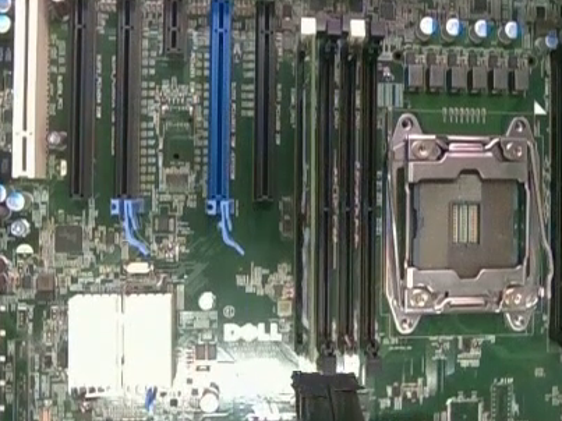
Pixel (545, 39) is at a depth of 0.254 m.
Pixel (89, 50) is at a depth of 0.245 m.
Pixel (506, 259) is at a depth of 0.261 m.
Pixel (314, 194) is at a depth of 0.254 m.
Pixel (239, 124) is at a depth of 0.254 m.
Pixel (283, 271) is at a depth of 0.257 m.
